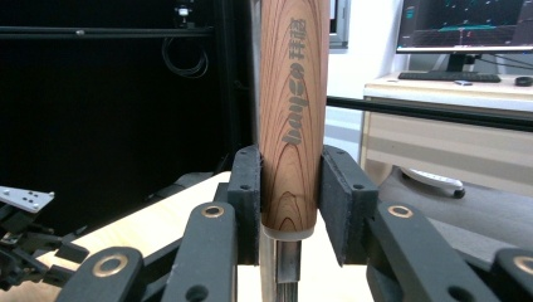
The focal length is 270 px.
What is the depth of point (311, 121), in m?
0.097
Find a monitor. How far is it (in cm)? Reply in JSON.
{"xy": [464, 24], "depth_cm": 136.1}
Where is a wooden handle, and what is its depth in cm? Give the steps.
Position in the image: (293, 95)
Edges: (259, 119), (323, 121)
Apparent span = √((323 − 259)² + (121 − 119)²) = 64 px
Physical span ≈ 2.4 cm
Depth = focal length × physical span ÷ apparent span = 270 × 2.4 ÷ 64 = 10.1 cm
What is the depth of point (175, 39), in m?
1.476
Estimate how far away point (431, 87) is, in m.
1.213
